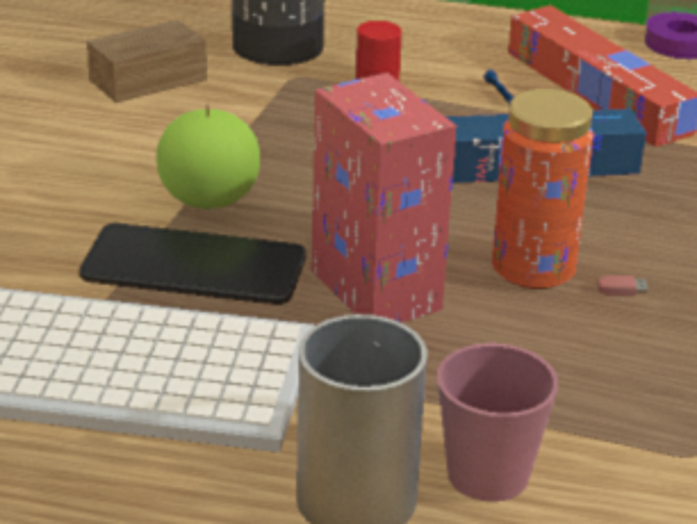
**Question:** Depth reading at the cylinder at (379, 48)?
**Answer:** The cylinder at (379, 48) appears at a camera distance of 1.462m.

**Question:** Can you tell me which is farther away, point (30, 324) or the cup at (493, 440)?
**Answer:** Of point (30, 324) and the cup at (493, 440), the camera is farther from point (30, 324).

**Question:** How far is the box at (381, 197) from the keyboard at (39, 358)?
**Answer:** The keyboard at (39, 358) lies at a distance from the box at (381, 197) of about 0.254m.

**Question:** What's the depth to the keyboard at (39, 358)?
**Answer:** The distance from the camera to the keyboard at (39, 358) is 1.095m.

